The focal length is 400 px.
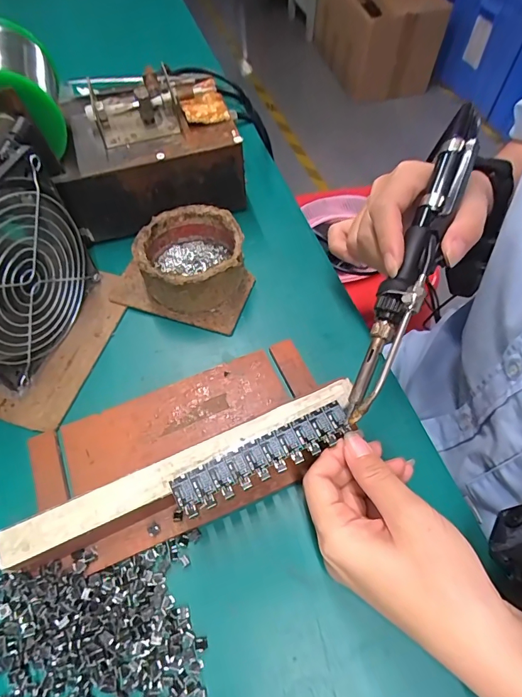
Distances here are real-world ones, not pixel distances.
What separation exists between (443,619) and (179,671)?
139 mm

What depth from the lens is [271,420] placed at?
0.24 meters

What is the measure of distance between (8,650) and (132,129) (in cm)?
37.1

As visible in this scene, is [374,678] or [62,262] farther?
[62,262]

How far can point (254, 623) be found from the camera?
8.65 inches

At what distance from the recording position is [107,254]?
0.39m

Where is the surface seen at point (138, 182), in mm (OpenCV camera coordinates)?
(-101, -135, 336)

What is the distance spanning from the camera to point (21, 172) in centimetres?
24.9

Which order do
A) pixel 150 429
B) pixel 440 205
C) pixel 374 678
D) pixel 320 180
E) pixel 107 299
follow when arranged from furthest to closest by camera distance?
pixel 320 180
pixel 107 299
pixel 150 429
pixel 440 205
pixel 374 678

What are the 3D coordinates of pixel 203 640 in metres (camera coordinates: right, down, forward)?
(-0.032, 0.161, 0.213)

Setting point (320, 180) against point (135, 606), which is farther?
point (320, 180)

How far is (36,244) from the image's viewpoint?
0.27m

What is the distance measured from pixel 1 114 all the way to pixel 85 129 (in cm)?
8.0

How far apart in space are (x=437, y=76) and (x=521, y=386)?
2107 millimetres

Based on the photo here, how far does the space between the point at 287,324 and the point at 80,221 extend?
0.651 ft

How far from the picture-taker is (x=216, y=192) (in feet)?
1.21

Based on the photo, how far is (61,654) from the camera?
206 mm

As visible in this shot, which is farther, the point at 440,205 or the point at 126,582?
the point at 440,205

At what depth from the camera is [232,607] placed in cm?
22.3

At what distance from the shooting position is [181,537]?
23.9 cm

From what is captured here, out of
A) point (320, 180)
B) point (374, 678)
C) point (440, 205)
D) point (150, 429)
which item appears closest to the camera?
point (374, 678)

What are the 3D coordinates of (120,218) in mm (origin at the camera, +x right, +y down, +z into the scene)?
(-124, -114, 359)

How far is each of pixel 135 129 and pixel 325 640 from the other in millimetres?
389
